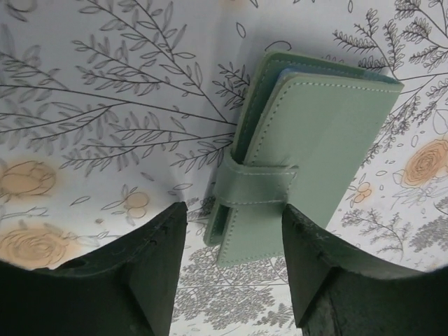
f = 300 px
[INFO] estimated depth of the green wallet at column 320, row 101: 5 inches
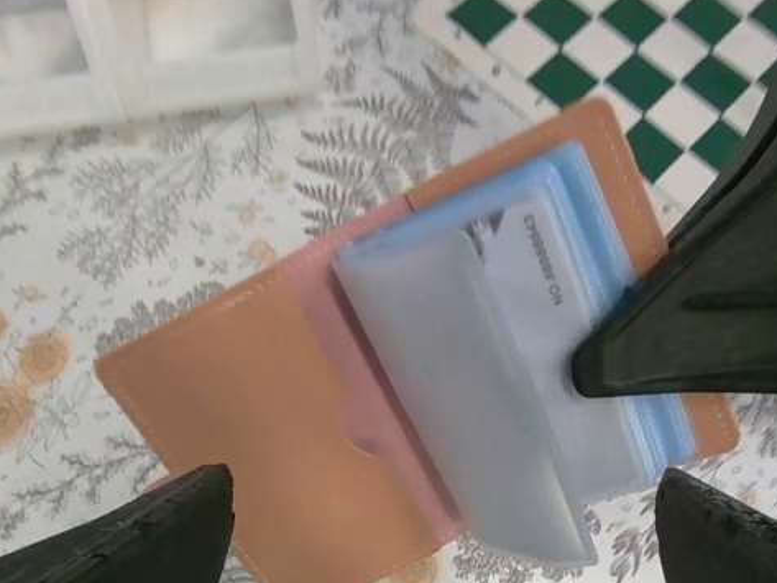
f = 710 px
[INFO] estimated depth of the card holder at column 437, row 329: 8 inches
